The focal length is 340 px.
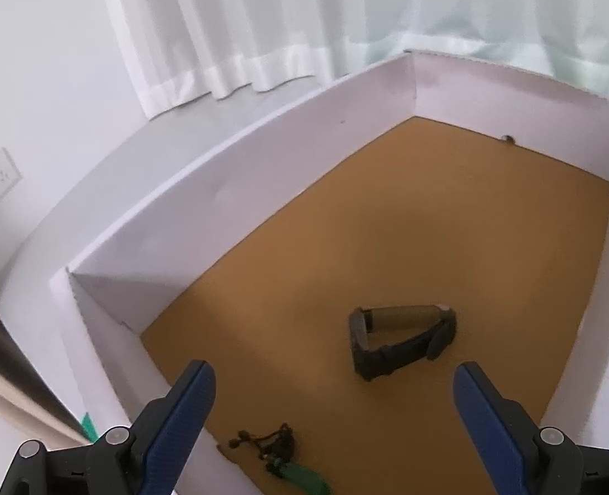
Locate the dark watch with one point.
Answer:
[399,340]

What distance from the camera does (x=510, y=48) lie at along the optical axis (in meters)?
0.431

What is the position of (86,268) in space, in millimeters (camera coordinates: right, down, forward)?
(-162, 12, 217)

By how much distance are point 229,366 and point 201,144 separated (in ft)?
1.525

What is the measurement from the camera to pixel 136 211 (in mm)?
237

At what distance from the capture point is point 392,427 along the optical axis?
6.65 inches

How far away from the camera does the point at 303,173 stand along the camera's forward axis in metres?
0.338

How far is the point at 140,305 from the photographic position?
25.9 cm

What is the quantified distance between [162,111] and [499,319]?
2.910 feet

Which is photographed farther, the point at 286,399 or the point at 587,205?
the point at 587,205

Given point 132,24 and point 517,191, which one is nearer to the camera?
point 517,191

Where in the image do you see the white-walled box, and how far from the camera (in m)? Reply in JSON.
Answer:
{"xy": [246, 166], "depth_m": 0.290}

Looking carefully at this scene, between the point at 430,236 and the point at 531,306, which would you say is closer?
the point at 531,306

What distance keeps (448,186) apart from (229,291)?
0.224 m

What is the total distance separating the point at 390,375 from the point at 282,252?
0.473ft

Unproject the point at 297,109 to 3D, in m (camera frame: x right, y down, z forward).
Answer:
(-0.008, -0.130, 0.304)

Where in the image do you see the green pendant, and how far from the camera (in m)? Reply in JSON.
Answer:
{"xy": [305, 480], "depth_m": 0.156}

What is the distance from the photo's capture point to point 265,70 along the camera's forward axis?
2.178 feet

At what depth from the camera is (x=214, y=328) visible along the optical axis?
0.254 metres

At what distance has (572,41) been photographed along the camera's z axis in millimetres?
335
